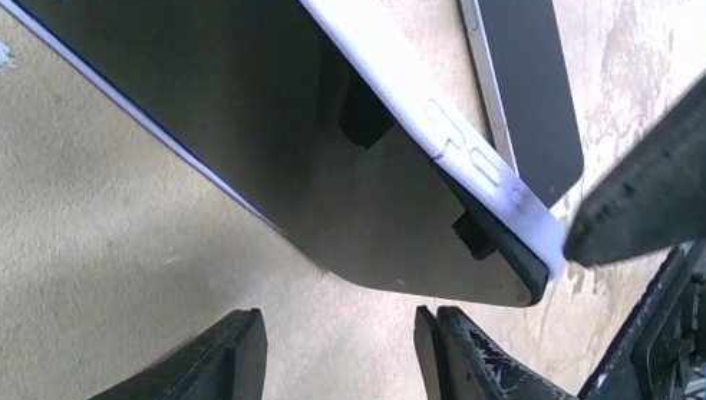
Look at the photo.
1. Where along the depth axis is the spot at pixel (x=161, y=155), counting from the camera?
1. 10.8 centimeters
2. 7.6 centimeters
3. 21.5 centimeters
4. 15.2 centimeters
4.
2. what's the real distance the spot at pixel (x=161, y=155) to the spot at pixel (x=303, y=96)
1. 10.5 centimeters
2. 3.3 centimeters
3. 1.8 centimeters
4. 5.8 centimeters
4.
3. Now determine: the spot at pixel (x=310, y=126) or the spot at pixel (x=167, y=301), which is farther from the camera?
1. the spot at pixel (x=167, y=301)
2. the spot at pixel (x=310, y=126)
1.
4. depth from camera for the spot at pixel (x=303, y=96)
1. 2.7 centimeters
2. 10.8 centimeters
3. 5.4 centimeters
2.
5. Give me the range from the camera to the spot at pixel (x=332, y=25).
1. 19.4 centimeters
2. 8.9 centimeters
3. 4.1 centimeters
2.
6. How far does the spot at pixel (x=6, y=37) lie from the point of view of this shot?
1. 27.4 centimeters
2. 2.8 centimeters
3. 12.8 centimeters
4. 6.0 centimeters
3.
